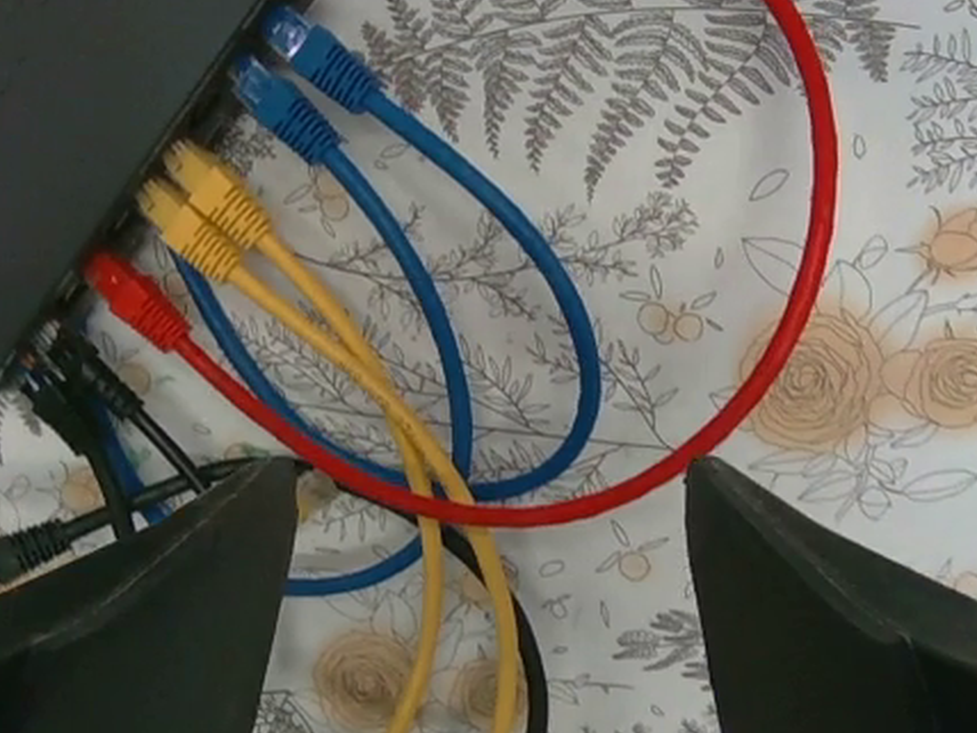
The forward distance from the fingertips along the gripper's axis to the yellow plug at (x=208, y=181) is 116 millimetres.
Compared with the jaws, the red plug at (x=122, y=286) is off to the left.
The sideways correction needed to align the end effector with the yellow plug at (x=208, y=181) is 79 millimetres left.
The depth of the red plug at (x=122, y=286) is 260 millimetres.
